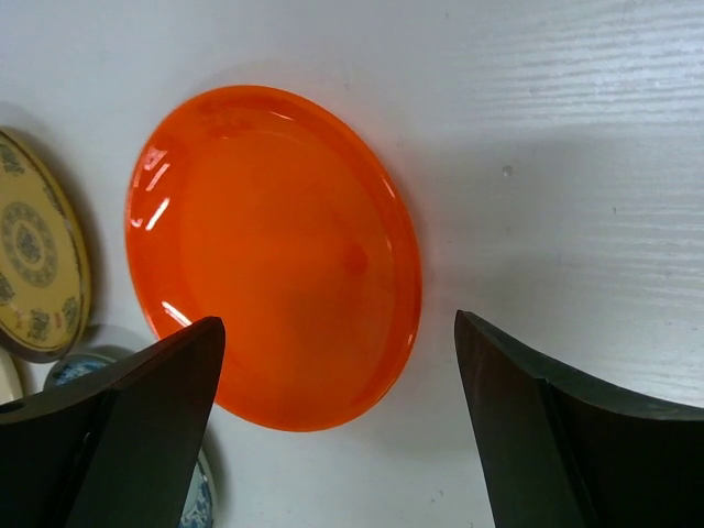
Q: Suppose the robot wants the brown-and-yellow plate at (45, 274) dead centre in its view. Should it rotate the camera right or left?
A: left
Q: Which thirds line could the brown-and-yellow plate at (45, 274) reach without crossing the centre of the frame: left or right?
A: left
